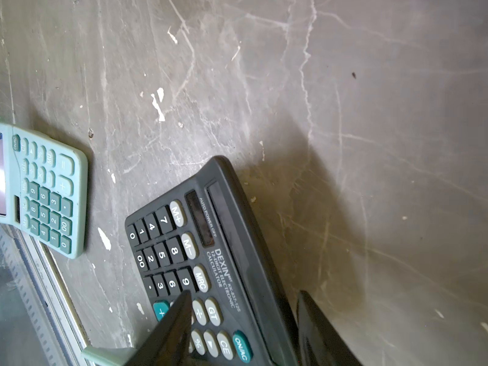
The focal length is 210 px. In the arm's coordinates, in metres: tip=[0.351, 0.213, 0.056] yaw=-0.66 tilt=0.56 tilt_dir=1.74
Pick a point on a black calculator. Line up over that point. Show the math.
Black calculator: pixel (198, 245)
Where the gripper would land: (252, 284)
Error right in the image: about -0.041 m
Error up in the image: about 0.010 m
Image right, in the arm's axes = (cos(yaw), sin(yaw)) = (cos(-0.66), sin(-0.66)) = (0.790, -0.613)
Image up, in the arm's axes = (-sin(yaw), cos(yaw)) = (0.613, 0.790)
Move = error right * image right + error up * image up = -0.041 * (0.790, -0.613) + 0.010 * (0.613, 0.790) = (-0.026, 0.033) m
Target = tip + move = (0.351, 0.213) + (-0.026, 0.033) = (0.325, 0.246) m
Length of the move = sqrt((-0.026)^2 + 0.033^2) = 0.042 m
Lined up to begin with (within 0.02 m)? 0.042 >= 0.02, so no
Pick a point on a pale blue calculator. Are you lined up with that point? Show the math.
Pale blue calculator: pixel (30, 170)
Where the gripper would land: (252, 284)
Error right in the image: about -0.278 m
Error up in the image: about 0.049 m
Image right, in the arm's axes = (cos(yaw), sin(yaw)) = (cos(-0.66), sin(-0.66)) = (0.790, -0.613)
Image up, in the arm's axes = (-sin(yaw), cos(yaw)) = (0.613, 0.790)
Move = error right * image right + error up * image up = -0.278 * (0.790, -0.613) + 0.049 * (0.613, 0.790) = (-0.190, 0.209) m
Target = tip + move = (0.351, 0.213) + (-0.190, 0.209) = (0.161, 0.422) m
Length of the move = sqrt((-0.190)^2 + 0.209^2) = 0.282 m
Lined up (within 0.02 m)? 0.282 >= 0.02, so no
